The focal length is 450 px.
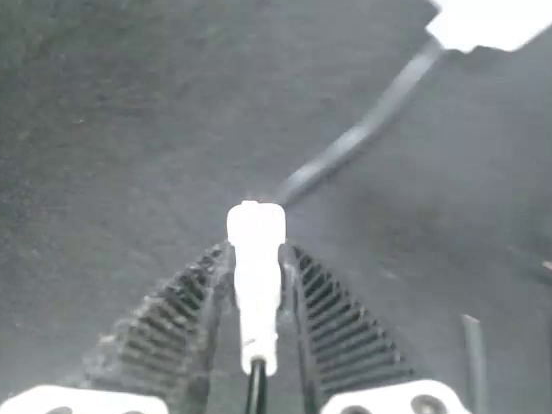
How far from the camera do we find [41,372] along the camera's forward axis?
0.697 feet

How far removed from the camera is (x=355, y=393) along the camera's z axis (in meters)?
0.078

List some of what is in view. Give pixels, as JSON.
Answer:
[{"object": "black cord", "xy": [256, 239]}]

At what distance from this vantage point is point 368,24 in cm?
15.7

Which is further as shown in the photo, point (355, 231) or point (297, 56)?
point (355, 231)

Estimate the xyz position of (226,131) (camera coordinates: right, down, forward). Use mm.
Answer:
(-19, -29, 171)

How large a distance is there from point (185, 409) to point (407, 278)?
135mm

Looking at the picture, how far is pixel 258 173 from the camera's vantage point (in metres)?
0.177

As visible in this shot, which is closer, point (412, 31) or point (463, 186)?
point (412, 31)

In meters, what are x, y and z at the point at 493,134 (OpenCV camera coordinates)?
(0.083, -0.028, 0.172)

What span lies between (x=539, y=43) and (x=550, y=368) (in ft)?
0.493

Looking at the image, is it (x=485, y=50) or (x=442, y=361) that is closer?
(x=485, y=50)

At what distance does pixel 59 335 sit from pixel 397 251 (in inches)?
6.01

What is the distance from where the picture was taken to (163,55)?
16.1cm

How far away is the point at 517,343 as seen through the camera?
8.24 inches

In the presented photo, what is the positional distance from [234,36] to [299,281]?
0.093 m

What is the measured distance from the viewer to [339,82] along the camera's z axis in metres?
0.164

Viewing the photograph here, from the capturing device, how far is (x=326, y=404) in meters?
0.078
